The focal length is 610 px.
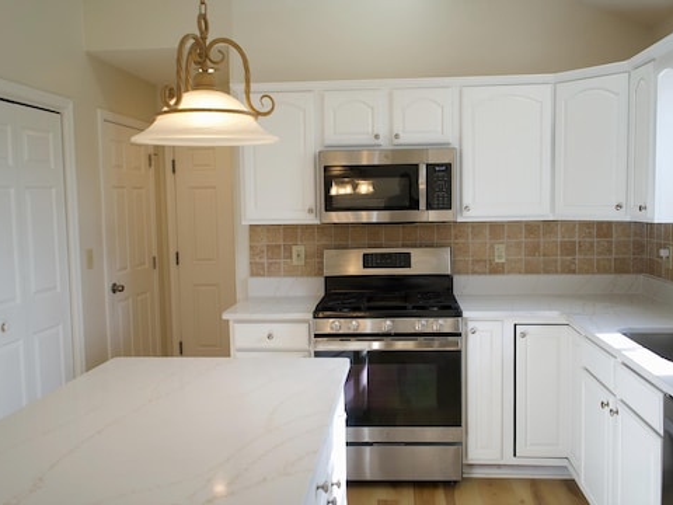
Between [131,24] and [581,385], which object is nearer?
[581,385]

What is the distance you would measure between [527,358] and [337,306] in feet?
3.16

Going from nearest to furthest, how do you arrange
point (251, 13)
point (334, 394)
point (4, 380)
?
point (334, 394) → point (4, 380) → point (251, 13)

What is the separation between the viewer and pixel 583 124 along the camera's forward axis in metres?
2.96

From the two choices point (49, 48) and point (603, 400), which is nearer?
point (603, 400)

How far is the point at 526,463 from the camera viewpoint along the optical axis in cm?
304

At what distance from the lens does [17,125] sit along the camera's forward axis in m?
2.90

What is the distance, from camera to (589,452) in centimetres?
260

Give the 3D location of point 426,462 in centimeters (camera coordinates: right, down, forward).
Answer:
(44, 103, 299)

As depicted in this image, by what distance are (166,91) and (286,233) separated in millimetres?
2064

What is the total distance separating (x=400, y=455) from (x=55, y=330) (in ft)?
6.25

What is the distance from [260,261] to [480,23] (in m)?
1.82

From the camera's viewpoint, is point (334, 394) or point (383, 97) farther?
point (383, 97)

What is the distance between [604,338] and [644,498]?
0.60 m

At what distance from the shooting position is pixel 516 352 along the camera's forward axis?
2961 millimetres

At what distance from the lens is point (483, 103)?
10.2 ft

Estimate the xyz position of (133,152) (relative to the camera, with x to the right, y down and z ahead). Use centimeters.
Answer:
(-133, -66, 406)

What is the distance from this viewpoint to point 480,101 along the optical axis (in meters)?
3.11

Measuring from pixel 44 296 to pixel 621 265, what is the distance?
3.11m

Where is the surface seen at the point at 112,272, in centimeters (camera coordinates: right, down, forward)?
(-137, 12, 378)

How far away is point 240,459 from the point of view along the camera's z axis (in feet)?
4.12

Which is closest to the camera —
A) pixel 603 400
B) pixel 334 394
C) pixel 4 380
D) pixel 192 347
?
pixel 334 394

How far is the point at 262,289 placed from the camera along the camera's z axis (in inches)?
140
